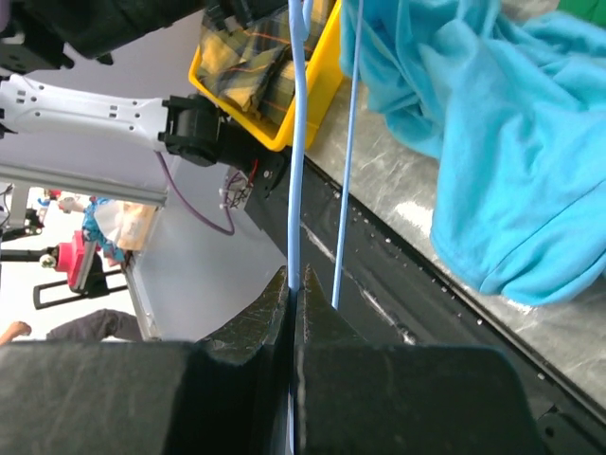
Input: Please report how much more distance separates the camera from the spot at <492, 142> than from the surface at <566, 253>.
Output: about 0.034 m
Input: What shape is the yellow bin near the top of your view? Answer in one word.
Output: Rectangular
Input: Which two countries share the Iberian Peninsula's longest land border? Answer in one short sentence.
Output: Spain and Portugal share that border.
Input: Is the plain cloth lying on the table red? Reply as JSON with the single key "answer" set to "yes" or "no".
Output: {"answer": "no"}
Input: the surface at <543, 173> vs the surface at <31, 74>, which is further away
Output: the surface at <31, 74>
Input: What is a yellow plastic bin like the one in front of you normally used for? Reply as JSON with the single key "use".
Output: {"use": "storing or carrying items"}
